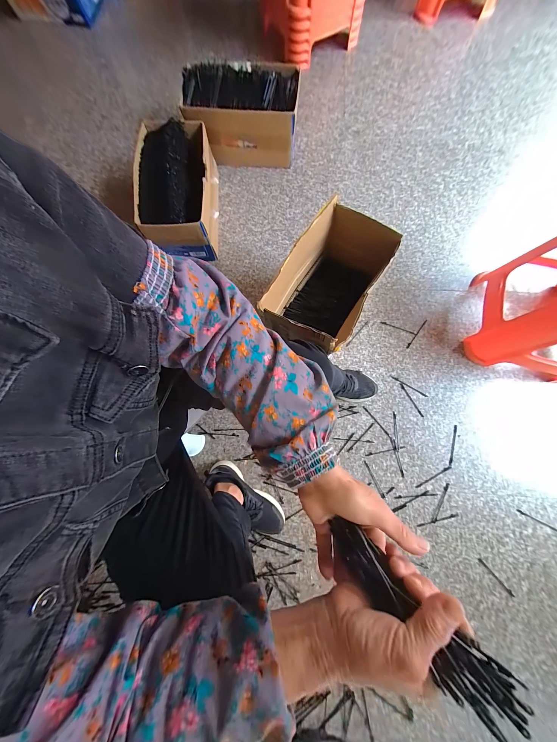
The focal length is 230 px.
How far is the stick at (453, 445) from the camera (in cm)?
68.7
